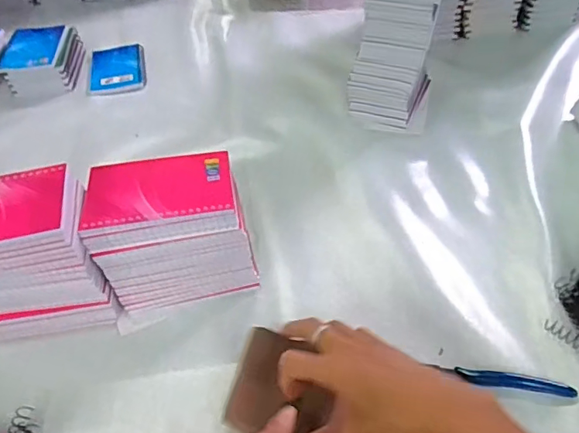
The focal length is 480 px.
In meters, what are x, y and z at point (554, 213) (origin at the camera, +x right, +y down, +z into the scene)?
(0.295, -0.003, 0.540)

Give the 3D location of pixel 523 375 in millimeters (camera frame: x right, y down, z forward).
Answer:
(196, 133, 406)

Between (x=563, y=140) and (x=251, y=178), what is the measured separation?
41.1cm

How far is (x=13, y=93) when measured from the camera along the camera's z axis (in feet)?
2.532

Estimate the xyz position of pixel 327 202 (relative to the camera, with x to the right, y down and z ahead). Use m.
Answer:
(0.045, -0.016, 0.564)

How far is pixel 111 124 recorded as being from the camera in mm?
712

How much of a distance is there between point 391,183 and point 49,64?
0.559 meters

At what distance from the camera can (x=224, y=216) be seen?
0.417 metres

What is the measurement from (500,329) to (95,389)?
36.1cm

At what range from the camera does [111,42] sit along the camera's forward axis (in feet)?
2.889

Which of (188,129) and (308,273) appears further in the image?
(188,129)

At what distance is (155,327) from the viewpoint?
467 mm

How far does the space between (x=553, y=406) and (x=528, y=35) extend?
657 millimetres

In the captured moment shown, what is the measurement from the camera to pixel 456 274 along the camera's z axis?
1.549 ft

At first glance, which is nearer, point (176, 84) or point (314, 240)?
point (314, 240)

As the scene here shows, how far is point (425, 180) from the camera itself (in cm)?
56.9

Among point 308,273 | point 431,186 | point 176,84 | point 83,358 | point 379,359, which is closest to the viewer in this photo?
point 379,359

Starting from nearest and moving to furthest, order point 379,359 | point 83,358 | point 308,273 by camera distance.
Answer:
point 379,359 → point 83,358 → point 308,273

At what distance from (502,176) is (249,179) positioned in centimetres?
29.9

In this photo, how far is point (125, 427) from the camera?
40.0 centimetres

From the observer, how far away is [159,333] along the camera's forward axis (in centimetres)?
46.1

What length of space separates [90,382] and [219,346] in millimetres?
117

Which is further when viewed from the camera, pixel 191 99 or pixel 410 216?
pixel 191 99
